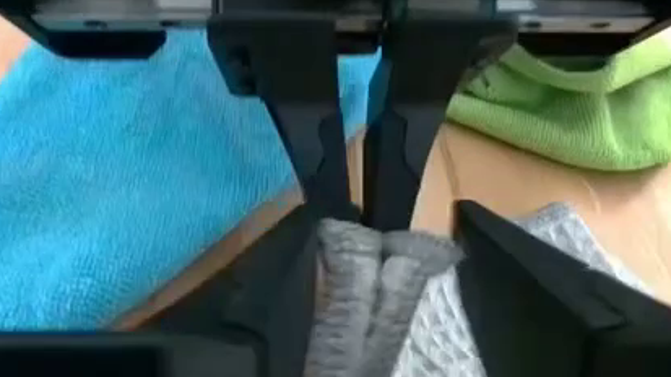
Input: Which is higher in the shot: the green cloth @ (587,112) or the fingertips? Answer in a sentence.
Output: The green cloth @ (587,112) is higher in the shot.
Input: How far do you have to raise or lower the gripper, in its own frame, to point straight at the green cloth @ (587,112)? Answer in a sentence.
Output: It's 0.025 meters down in the gripper's frame.
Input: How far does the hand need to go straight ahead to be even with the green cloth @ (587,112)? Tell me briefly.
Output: About 0.148 meters, forward only.
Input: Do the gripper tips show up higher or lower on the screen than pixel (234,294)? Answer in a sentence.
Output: In the photo, the gripper tips appear higher than pixel (234,294).
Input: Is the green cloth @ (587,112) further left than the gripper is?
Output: Nope
